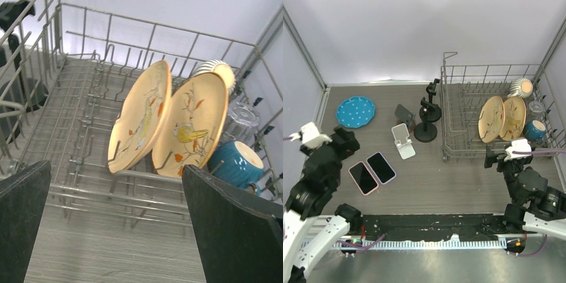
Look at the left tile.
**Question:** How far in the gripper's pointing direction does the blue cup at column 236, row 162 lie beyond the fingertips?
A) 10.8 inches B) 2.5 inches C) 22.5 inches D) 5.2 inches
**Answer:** D

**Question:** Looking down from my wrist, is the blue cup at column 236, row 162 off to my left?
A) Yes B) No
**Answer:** B

